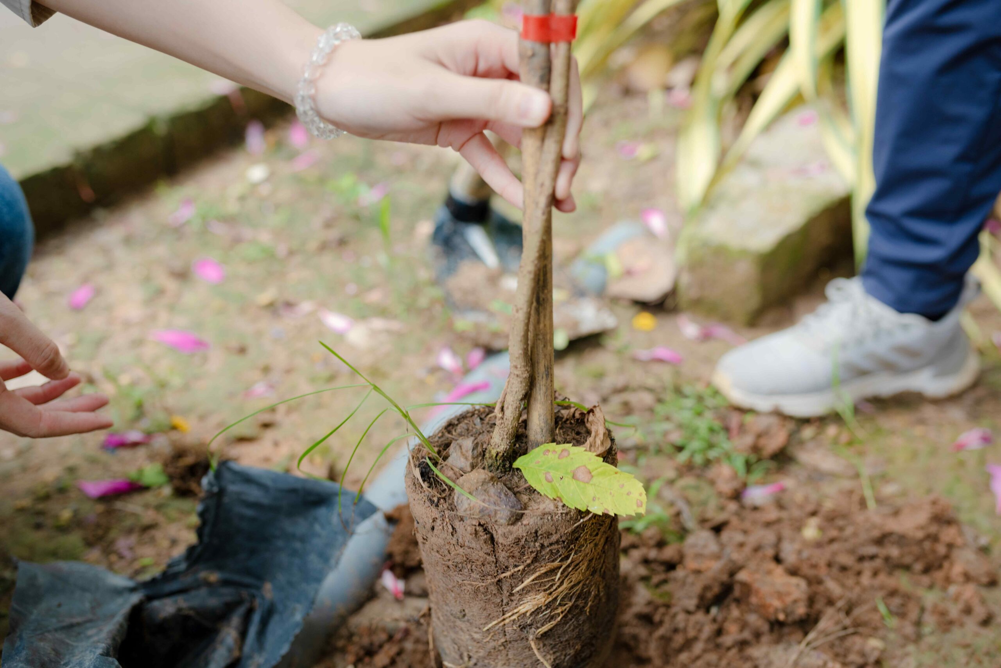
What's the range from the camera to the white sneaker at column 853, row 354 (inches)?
Looks like 34.9 inches.
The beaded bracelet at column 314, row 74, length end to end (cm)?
Maybe 6.7 centimetres.
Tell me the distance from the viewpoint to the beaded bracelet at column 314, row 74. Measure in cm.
Looks like 53.3 centimetres.
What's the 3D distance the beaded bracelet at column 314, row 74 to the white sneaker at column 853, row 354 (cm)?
Roughly 61.4 centimetres.
